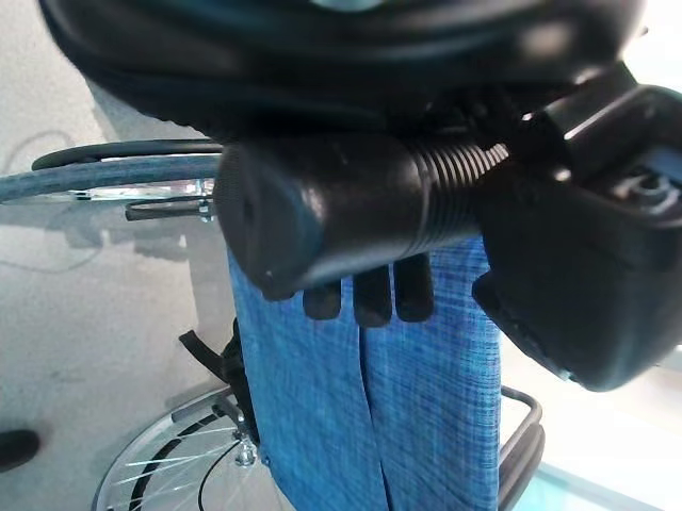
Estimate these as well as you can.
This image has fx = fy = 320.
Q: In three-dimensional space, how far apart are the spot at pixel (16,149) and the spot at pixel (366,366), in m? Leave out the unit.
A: 0.719
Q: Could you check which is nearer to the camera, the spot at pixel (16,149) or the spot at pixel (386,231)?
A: spot at pixel (386,231)
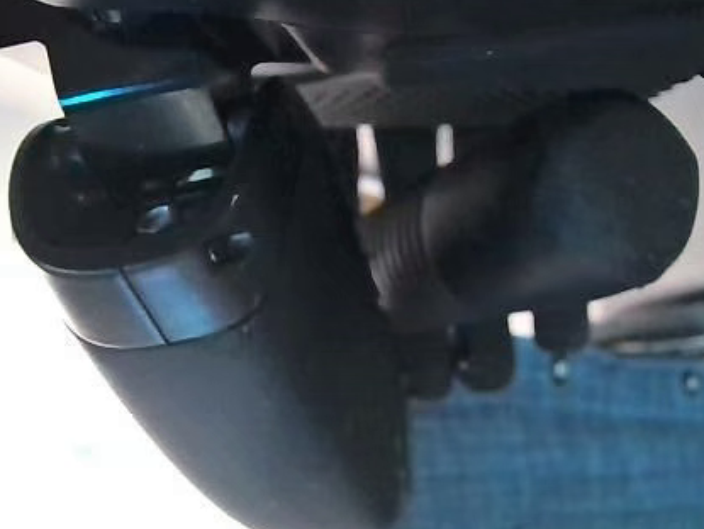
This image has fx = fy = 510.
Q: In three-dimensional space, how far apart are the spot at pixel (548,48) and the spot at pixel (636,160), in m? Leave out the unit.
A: 0.030
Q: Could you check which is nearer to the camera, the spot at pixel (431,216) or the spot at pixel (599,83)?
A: spot at pixel (599,83)
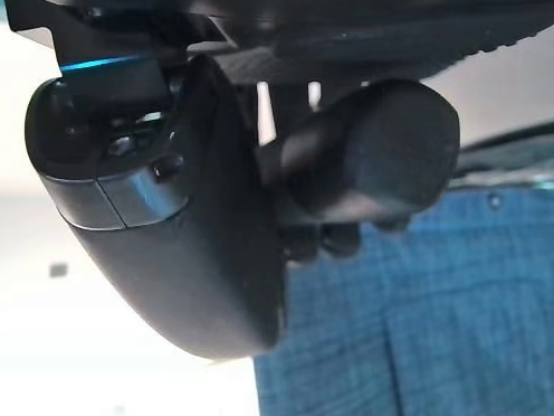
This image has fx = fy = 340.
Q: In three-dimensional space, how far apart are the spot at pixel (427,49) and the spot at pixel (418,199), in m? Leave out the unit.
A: 0.031
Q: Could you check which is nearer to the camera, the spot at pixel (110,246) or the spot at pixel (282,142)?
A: spot at pixel (110,246)
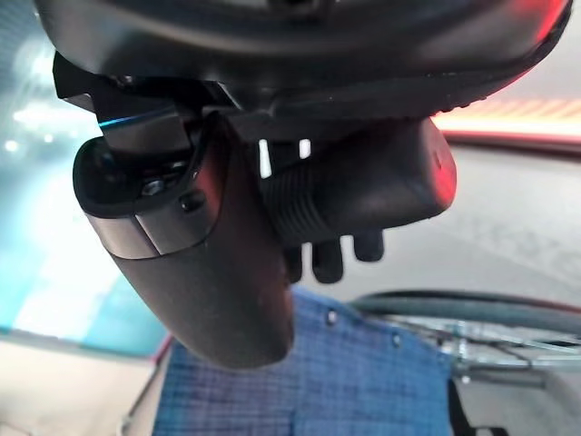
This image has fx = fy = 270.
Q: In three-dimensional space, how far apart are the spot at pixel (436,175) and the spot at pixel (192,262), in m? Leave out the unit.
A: 0.066
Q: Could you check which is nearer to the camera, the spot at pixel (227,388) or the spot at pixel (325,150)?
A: spot at pixel (325,150)
